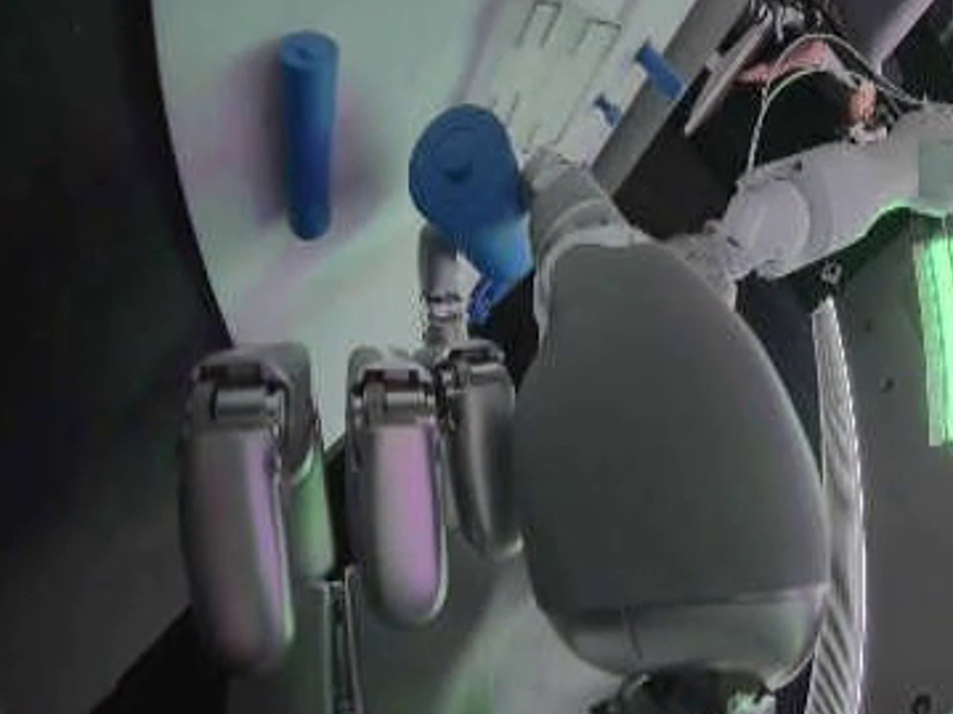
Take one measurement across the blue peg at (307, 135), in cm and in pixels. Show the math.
Physical span ~ 4.9 cm
Edge pixels: (307, 33), (307, 240)
Span in the image = 240 - 33 = 207 px
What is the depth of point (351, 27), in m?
0.08
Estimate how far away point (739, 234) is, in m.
0.38
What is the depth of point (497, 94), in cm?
13.8
